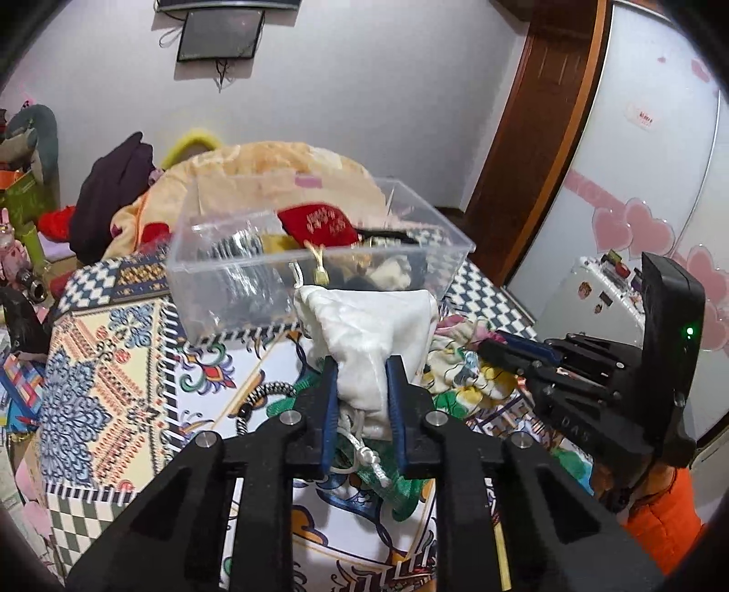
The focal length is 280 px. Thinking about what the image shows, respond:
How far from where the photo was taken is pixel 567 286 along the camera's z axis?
74.8cm

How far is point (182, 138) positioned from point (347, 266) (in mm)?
1514

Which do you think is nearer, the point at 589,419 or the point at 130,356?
the point at 589,419

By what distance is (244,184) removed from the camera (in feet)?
0.890

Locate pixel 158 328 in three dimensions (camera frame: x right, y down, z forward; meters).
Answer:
(-0.176, 0.029, 0.191)

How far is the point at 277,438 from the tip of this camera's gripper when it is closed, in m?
0.068

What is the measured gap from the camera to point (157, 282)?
0.227m

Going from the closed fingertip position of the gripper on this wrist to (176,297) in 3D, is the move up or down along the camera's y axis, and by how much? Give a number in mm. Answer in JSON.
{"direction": "up", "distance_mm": 33}

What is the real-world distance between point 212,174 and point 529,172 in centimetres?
206.6

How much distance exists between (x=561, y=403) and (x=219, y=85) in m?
1.647

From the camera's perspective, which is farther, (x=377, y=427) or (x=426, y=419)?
(x=377, y=427)

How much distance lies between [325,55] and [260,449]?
1714 millimetres

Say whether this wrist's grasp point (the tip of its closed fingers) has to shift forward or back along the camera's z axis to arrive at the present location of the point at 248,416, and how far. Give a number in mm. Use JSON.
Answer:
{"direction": "forward", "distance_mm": 32}

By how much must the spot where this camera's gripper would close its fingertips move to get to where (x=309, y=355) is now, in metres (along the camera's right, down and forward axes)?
(-0.043, 0.013, 0.082)

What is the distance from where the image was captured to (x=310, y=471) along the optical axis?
2.53 inches

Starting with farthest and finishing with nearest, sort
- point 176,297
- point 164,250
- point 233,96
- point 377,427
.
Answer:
point 233,96 → point 164,250 → point 176,297 → point 377,427

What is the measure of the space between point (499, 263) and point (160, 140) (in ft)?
7.939

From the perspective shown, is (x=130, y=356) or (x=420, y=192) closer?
(x=130, y=356)

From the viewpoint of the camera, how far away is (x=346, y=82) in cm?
127.2

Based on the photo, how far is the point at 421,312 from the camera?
0.527ft

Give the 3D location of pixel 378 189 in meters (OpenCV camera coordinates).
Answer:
(0.017, -0.135, 0.346)

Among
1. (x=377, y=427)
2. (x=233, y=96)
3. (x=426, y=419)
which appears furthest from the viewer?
(x=233, y=96)

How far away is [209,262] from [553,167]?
146.2 centimetres

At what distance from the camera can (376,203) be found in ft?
1.176

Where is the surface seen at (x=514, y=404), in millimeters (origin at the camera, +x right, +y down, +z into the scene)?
(136, 101, 216)

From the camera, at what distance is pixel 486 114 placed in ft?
5.939

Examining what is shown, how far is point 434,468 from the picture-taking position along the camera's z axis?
64 millimetres
